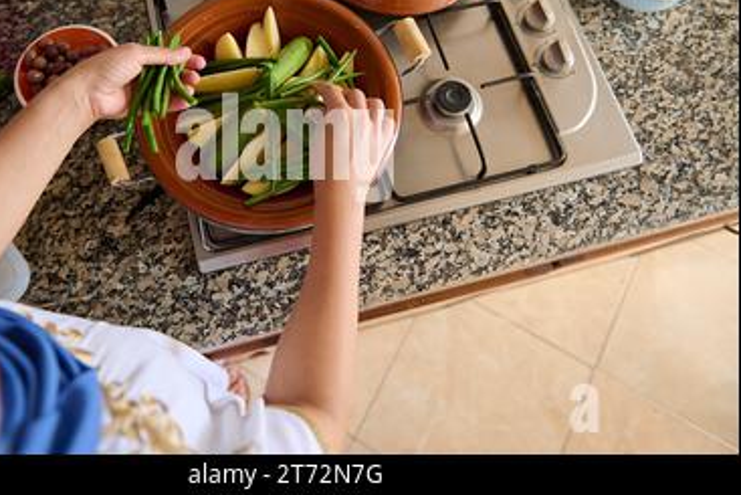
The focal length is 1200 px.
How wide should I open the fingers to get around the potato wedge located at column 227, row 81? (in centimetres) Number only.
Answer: 2.0
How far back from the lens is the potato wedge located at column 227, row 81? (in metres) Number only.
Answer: 1.270
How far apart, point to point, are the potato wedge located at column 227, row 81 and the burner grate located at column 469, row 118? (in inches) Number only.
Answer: 10.5
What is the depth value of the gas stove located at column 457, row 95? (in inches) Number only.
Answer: 51.3
